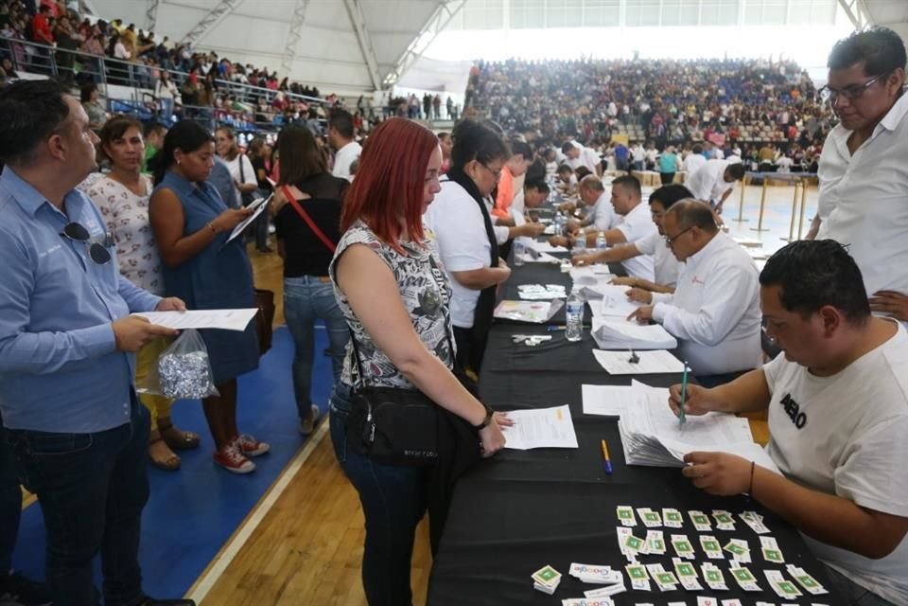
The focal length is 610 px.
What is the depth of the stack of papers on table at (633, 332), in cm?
228.5
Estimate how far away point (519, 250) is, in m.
4.363
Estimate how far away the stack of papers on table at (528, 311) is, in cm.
275.8
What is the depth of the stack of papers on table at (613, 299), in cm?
287.1
